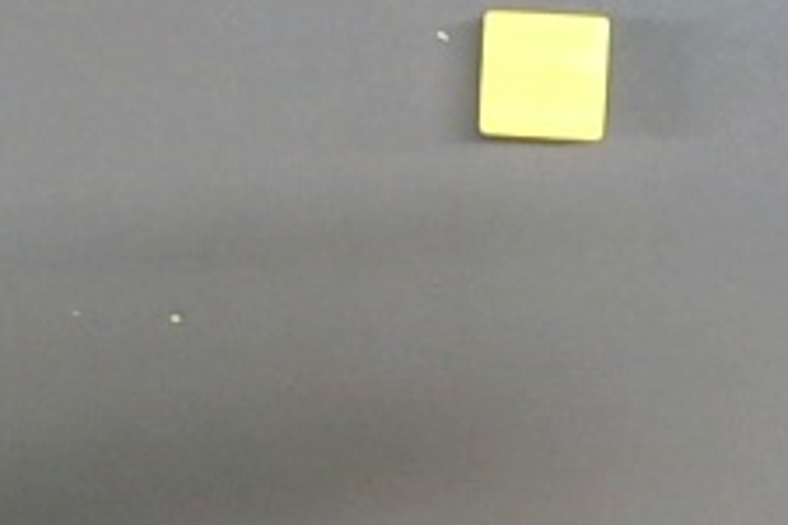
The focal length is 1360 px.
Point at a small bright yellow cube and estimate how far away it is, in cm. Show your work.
Location: (544, 61)
Opposite edges: (481, 77), (607, 77)
Apparent size = 607 - 481 = 126 px
True size: about 5.0 cm
Distance = focal length * true size / apparent size = 1360 * 5.0 / 126 = 54.0 cm
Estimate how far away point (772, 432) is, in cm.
60.8
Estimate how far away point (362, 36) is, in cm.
58.1
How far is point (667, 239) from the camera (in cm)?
59.4
